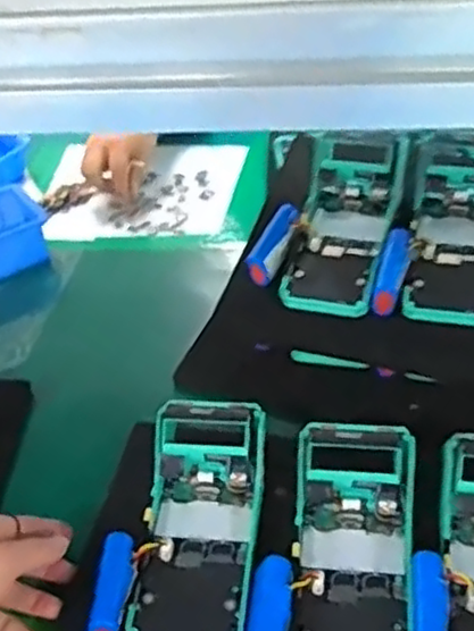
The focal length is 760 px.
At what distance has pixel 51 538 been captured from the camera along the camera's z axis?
476 mm

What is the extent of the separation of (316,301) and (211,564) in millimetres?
240

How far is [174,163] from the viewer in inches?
39.11

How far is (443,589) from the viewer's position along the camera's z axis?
441 millimetres

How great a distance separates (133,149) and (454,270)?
0.42 meters

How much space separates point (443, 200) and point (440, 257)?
0.06 metres

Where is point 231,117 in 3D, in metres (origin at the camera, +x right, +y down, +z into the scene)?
(-0.002, -0.069, 0.272)

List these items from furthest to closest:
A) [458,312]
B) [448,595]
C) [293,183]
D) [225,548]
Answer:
[293,183] → [458,312] → [225,548] → [448,595]

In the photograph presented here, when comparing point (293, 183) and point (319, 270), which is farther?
point (293, 183)

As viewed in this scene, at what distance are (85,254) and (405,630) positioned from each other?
538 mm

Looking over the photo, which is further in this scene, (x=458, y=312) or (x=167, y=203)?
(x=167, y=203)

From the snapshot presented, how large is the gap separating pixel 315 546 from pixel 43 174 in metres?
0.71

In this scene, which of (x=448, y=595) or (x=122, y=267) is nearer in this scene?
(x=448, y=595)

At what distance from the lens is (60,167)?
1.03m

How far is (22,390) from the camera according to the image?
0.67m

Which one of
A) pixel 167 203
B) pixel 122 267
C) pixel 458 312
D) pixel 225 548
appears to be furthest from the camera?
pixel 167 203

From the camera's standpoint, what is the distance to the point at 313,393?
0.65 metres

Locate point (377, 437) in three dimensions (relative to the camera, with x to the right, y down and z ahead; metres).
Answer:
(0.094, 0.082, 0.502)

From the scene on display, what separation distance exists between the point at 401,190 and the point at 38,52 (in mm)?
457

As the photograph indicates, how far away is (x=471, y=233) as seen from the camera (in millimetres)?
665

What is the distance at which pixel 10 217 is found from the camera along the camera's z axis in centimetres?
85.8

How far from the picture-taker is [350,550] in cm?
49.5

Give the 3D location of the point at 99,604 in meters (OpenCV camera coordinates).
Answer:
(-0.083, 0.174, 0.444)
